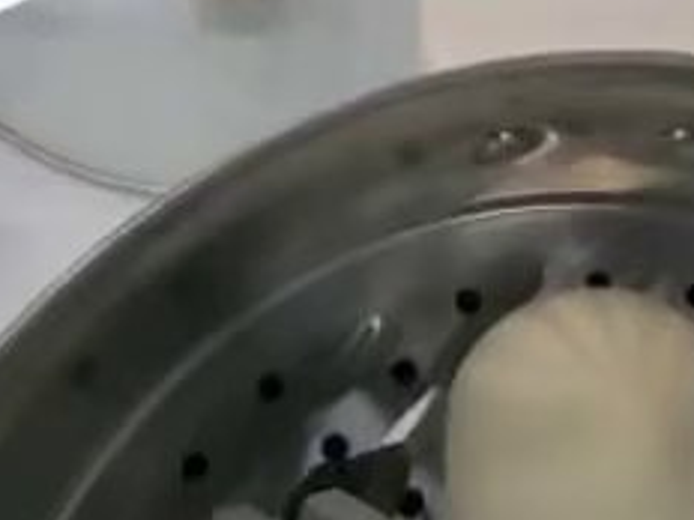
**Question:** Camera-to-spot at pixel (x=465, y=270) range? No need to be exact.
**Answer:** 258 millimetres

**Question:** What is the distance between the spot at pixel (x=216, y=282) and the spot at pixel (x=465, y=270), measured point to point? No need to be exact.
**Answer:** 68 millimetres

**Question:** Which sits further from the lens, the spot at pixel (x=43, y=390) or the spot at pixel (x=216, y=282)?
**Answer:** The spot at pixel (x=216, y=282)

